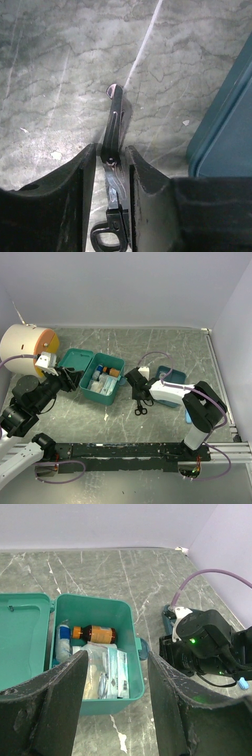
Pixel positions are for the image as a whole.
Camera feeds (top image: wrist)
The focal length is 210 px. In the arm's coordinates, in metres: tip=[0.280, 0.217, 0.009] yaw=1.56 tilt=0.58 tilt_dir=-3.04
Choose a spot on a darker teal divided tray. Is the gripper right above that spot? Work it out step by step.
Darker teal divided tray: pixel (245, 131)
Where the gripper would land: (113, 147)
Gap right in the picture ~ 0.092 m
Gap up in the picture ~ 0.013 m
Picture right, in the arm's axes = (cos(yaw), sin(yaw)) = (cos(1.56), sin(1.56)) = (0.011, 1.000)
Picture up, in the arm's axes = (-sin(yaw), cos(yaw)) = (-1.000, 0.011)
Move = gap right * picture right + gap up * picture up = 0.092 * (0.011, 1.000) + 0.013 * (-1.000, 0.011) = (-0.012, 0.092) m
Target = tip + move = (0.280, 0.217) + (-0.012, 0.092) = (0.268, 0.309) m
Length of the move = sqrt((-0.012)**2 + 0.092**2) = 0.093 m
Lined up (within 0.02 m)? 0.093 >= 0.02, so no
